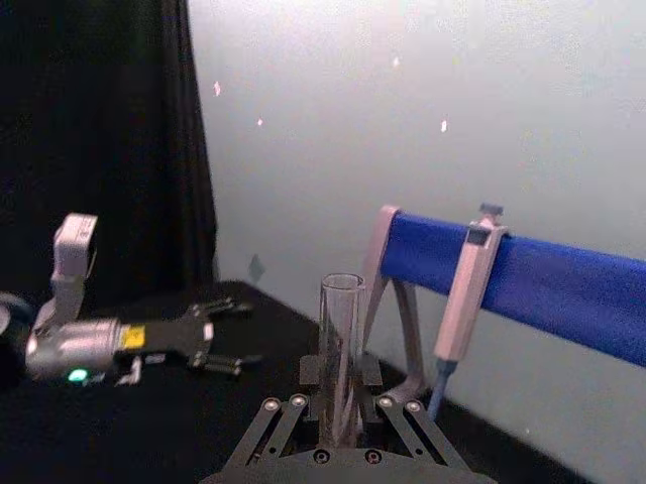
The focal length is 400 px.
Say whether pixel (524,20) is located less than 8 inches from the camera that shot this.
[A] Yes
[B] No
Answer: B
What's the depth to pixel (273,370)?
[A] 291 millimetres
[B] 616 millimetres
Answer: B
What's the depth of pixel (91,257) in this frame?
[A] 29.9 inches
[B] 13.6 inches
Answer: B
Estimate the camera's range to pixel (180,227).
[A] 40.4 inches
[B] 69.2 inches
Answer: A
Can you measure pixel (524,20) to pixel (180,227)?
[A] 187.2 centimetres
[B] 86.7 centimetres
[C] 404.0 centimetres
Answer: B
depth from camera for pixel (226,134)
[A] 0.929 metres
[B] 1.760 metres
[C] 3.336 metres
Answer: A
